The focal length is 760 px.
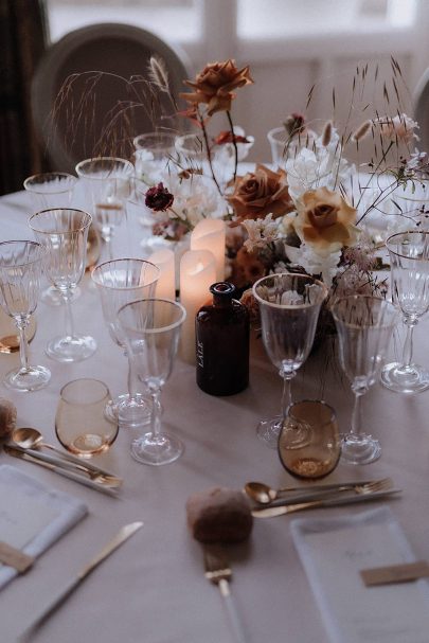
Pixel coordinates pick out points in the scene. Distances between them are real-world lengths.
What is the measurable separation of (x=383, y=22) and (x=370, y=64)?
20cm

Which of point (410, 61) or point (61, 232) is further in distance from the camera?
point (410, 61)

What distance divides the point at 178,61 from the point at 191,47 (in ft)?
2.90

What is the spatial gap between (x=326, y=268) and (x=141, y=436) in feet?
1.22

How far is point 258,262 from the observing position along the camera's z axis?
130cm

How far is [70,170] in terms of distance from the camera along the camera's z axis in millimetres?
2113

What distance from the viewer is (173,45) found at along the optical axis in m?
2.15

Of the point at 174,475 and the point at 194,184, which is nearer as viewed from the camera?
the point at 174,475

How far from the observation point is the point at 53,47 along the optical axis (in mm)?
2123

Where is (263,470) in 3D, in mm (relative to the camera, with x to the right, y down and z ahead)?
(65, 199, 1015)

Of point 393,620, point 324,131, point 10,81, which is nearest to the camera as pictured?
point 393,620

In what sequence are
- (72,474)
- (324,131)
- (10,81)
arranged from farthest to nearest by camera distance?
(10,81) → (324,131) → (72,474)

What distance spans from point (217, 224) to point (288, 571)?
2.09 feet

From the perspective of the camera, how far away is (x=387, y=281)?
4.67 ft

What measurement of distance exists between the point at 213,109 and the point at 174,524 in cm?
67

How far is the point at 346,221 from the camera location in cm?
112

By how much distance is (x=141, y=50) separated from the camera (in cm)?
218

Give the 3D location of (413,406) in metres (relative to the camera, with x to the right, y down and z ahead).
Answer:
(0.30, 0.13, 1.15)

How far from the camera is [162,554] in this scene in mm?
885

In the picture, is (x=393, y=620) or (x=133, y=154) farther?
(x=133, y=154)

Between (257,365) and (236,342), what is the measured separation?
120 millimetres

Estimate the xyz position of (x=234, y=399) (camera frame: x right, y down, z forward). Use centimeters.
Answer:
(3, 12, 117)

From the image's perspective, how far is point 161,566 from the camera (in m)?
0.87
